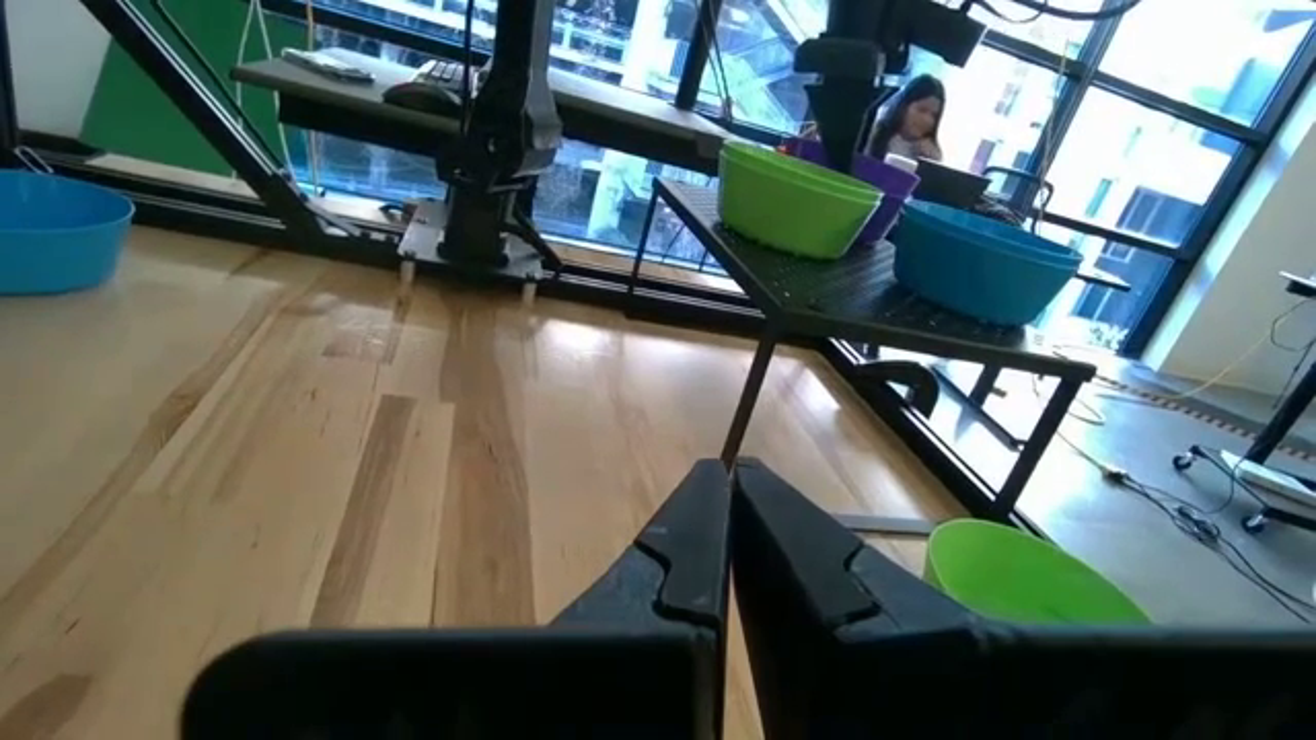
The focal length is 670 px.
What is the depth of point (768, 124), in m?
3.327
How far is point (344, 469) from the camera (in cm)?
34.7
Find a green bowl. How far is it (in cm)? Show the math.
Pixel: (792, 204)
Endpoints: (721, 182), (861, 229)
Span in the image = √((861 - 721)² + (229 - 182)²) = 148 px
Real span ≈ 10.1 cm
Distance = focal length · real span / span in the image = 670 · 10.1 / 148 = 45.7 cm
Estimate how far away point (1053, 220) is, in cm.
410.1
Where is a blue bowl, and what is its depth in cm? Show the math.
Pixel: (990, 270)
Endpoints: (896, 239), (1058, 293)
Span in the image = √((1058 - 896)² + (293 - 239)²) = 171 px
Real span ≈ 10.5 cm
Distance = focal length · real span / span in the image = 670 · 10.5 / 171 = 41.1 cm
